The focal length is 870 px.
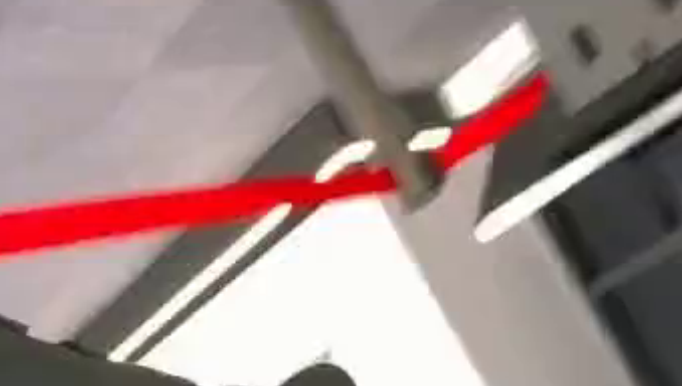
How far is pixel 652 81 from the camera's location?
2.871 ft

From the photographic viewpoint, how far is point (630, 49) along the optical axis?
89.5 cm

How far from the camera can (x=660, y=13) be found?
88.4 cm

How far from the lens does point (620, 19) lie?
0.91 m
